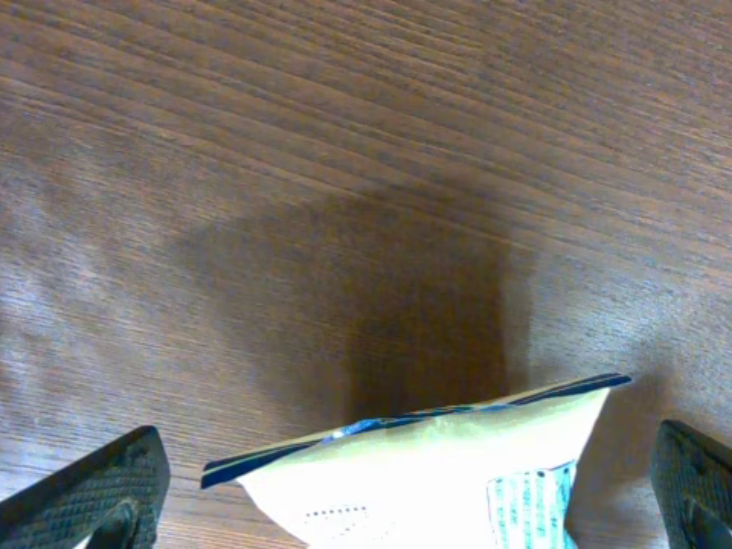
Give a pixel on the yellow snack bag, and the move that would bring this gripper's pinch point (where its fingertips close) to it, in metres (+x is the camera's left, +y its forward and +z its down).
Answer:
[427,473], offset (-0.012, 0.066, 0.031)

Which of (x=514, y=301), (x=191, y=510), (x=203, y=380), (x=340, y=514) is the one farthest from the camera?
(x=191, y=510)

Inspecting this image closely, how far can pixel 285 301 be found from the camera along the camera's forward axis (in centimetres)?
20.2

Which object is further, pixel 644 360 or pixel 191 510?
pixel 191 510

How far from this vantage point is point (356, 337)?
20.7 cm

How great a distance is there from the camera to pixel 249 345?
210mm

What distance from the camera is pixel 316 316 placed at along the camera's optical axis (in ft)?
0.669

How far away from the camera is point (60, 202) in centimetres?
19.1

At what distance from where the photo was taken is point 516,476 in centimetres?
16.2

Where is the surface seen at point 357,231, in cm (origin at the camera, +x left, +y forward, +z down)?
(0.3, 19.0, -1.6)

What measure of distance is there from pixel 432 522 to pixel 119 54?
0.192 m

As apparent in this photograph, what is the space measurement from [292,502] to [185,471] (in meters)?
0.092

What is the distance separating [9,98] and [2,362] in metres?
0.108

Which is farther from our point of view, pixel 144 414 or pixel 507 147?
pixel 144 414

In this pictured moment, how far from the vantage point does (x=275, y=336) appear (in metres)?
0.208

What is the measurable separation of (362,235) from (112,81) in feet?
0.325

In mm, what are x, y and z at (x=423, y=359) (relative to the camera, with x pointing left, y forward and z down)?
(-25, 209, 36)

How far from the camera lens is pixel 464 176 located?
0.589ft
